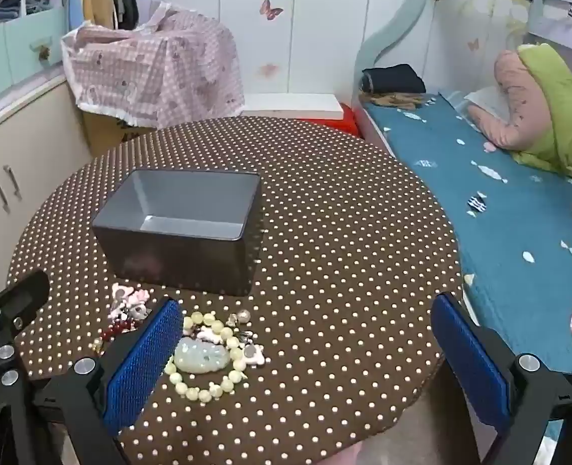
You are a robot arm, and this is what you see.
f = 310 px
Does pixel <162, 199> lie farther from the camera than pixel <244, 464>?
Yes

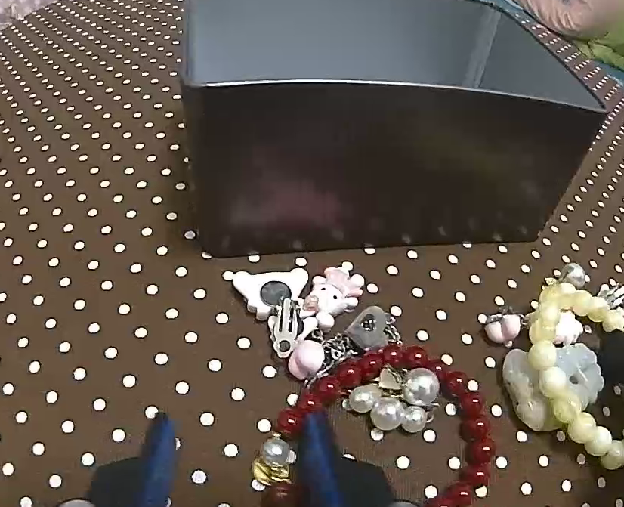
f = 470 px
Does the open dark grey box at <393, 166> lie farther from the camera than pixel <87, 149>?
No

